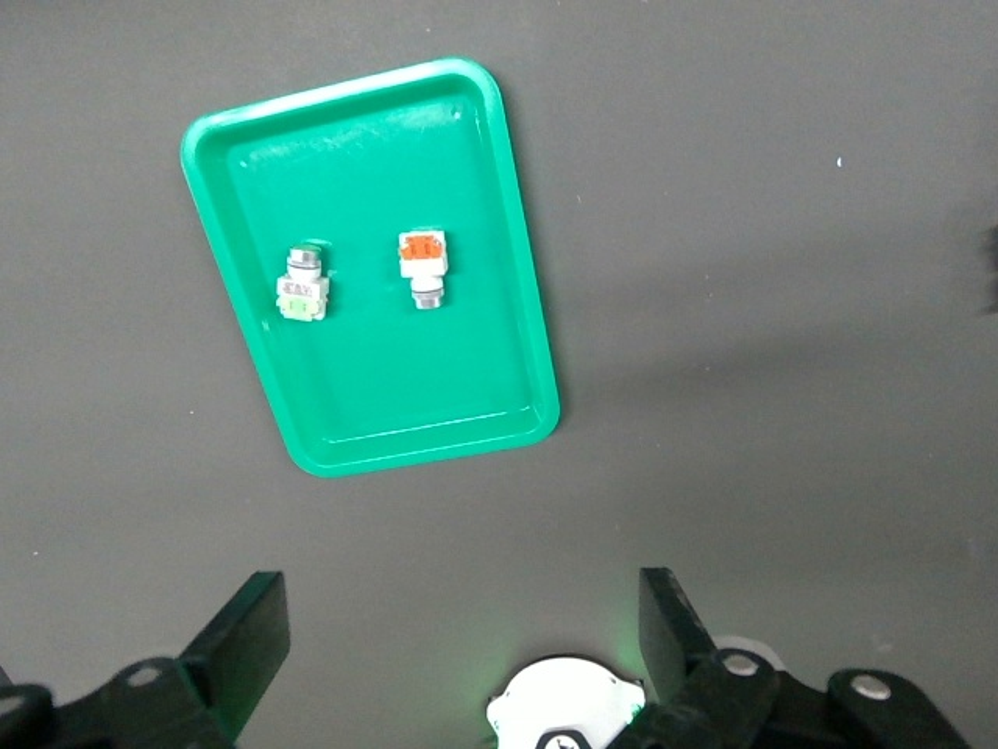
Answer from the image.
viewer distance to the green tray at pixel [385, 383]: 57.8 centimeters
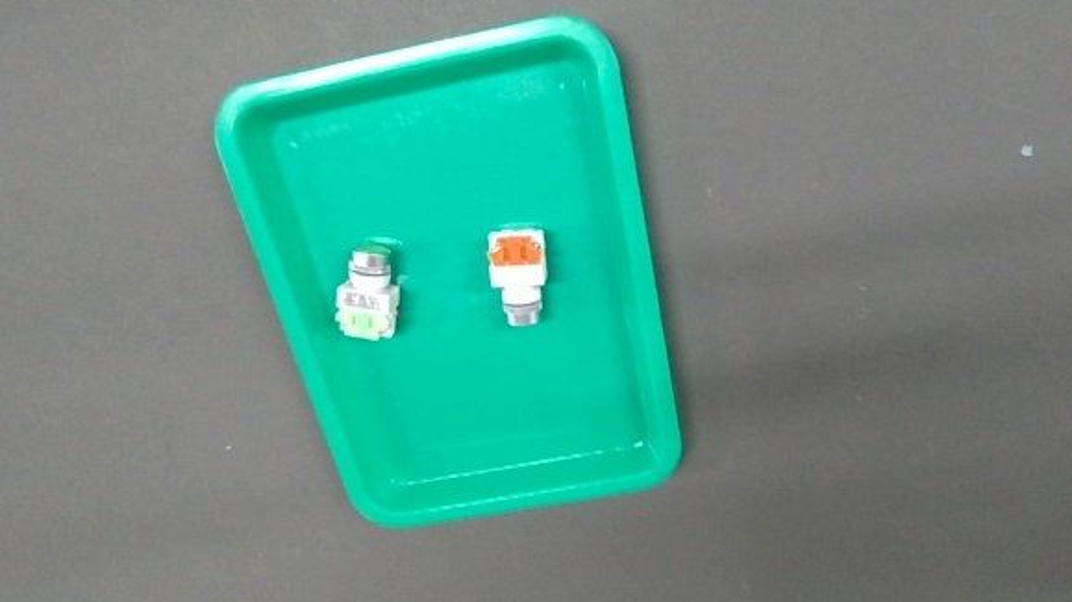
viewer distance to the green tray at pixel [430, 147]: 48.3 centimeters
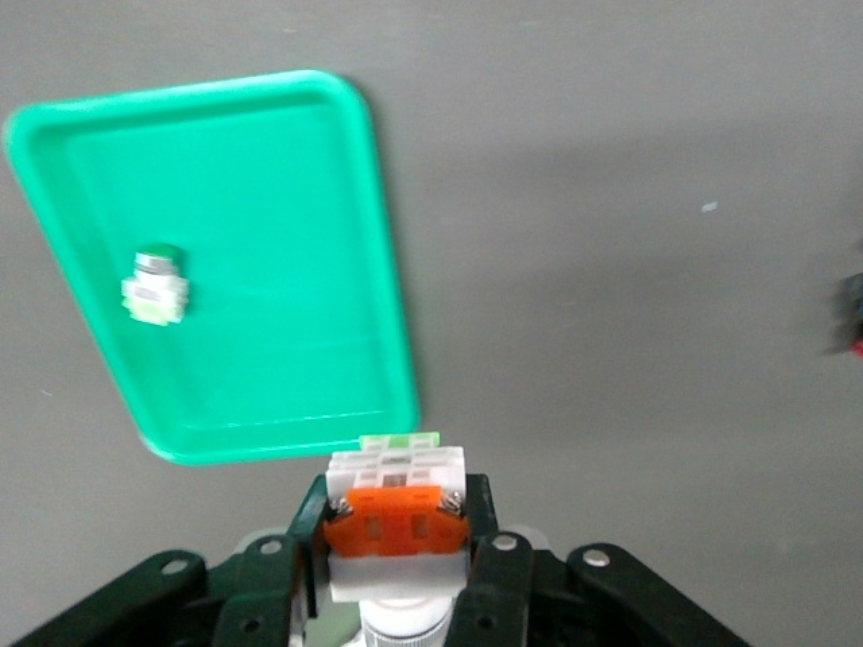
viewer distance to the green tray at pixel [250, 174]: 40.9 centimeters
